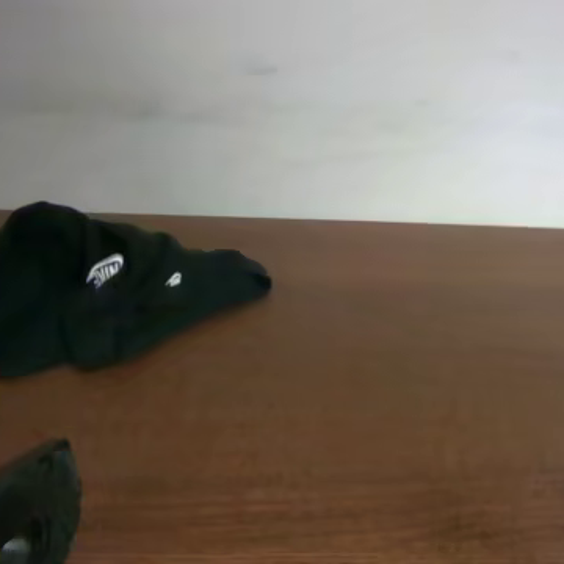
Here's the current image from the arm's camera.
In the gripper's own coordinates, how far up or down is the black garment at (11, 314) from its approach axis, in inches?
4.7 down
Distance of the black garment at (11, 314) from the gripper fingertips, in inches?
14.9
